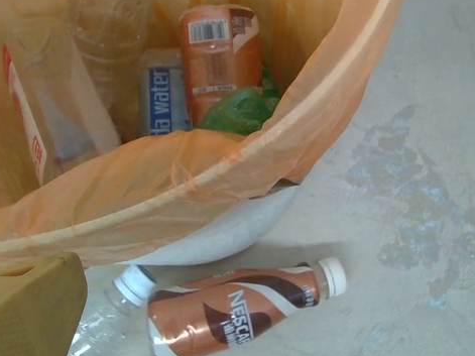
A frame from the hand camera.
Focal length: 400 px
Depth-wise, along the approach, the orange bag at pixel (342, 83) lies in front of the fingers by 35 mm.
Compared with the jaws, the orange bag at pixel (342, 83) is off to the right.
